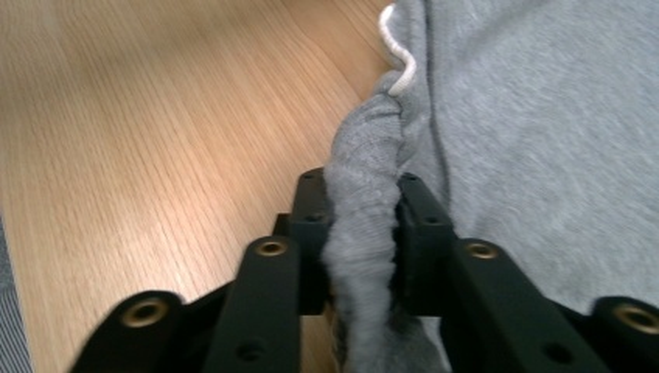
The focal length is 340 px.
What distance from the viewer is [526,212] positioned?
0.099m

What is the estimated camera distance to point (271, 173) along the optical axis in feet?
0.397

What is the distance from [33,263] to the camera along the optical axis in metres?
0.104

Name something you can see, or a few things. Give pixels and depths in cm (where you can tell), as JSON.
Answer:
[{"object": "gathered elastic waistband", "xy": [364, 210], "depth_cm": 8.2}, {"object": "white drawstring", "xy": [398, 53]}]

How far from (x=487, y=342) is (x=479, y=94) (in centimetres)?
10.2

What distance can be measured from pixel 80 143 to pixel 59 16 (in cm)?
7.2

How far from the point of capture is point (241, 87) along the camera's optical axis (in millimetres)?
137

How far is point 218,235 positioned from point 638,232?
128 millimetres

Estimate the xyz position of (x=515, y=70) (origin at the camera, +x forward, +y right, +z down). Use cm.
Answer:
(13.9, 7.7, -4.8)

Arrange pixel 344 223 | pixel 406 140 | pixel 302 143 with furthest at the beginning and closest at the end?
pixel 302 143
pixel 406 140
pixel 344 223

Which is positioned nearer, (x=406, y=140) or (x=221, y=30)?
(x=406, y=140)

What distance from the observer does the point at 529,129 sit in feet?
0.396

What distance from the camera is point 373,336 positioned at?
74 mm

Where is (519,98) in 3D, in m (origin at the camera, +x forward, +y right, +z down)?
(0.130, 0.074, -0.034)

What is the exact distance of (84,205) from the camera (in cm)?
11.3

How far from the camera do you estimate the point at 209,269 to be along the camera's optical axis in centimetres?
10.6

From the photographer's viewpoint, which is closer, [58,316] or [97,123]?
[58,316]

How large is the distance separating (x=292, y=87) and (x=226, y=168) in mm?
44
